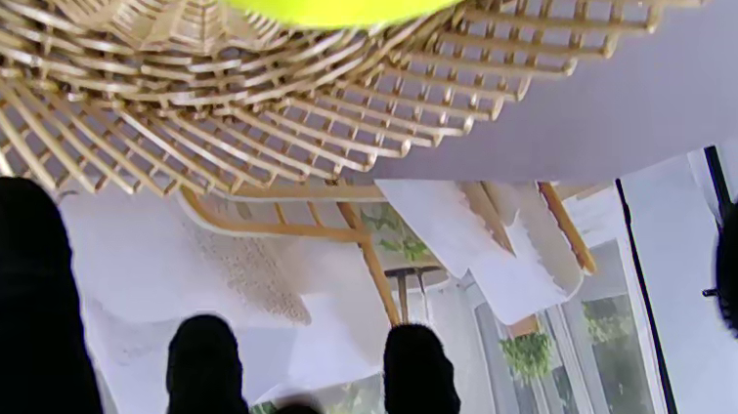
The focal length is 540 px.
Query: Which one is closer to the lens, the spot at pixel [256, 196] or the spot at pixel [478, 283], in this image?
Result: the spot at pixel [256, 196]
Query: Please compute the straight-line distance between the spot at pixel [478, 283] and the spot at pixel [235, 21].
Result: about 0.528 m
Query: How far from the camera would you say the spot at pixel [274, 269] is?
Result: about 0.500 m
Query: Please report the distance between the lens and the spot at pixel [244, 354].
Result: about 0.454 m
